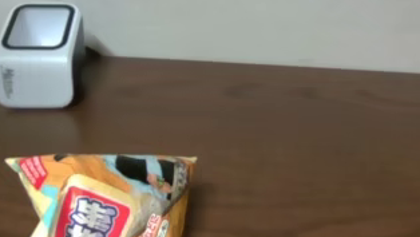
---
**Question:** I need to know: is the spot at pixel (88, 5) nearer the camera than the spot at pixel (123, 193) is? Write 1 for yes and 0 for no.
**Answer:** 0

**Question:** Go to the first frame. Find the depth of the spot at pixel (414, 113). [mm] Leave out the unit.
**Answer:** 495

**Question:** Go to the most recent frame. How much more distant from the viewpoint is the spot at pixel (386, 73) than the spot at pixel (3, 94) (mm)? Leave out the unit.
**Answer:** 120

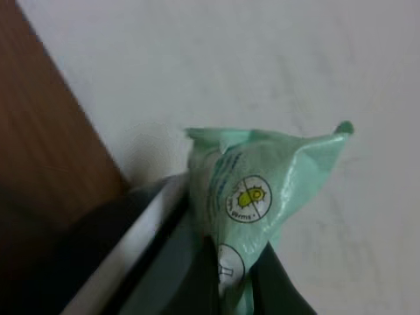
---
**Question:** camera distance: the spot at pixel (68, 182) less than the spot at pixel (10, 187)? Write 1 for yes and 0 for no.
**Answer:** 0

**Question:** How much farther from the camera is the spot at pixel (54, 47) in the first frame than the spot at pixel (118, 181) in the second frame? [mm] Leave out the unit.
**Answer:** 241

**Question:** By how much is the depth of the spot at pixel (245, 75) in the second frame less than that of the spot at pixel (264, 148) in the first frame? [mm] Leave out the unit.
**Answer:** 246

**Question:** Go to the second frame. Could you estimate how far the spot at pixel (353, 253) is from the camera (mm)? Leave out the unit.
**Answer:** 207

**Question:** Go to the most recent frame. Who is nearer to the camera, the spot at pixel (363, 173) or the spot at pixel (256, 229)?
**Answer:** spot at pixel (256, 229)

